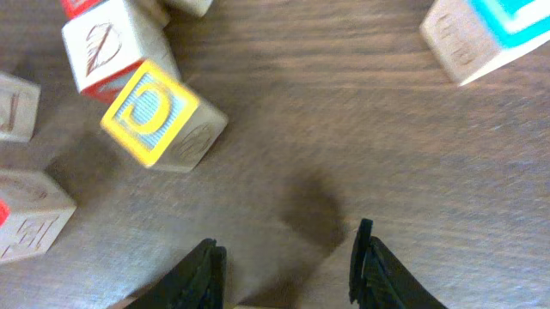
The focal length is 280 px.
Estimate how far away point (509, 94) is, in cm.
10.8
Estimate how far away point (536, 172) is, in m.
0.103
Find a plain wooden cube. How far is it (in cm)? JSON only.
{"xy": [37, 206], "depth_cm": 12.1}
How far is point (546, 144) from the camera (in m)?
0.104
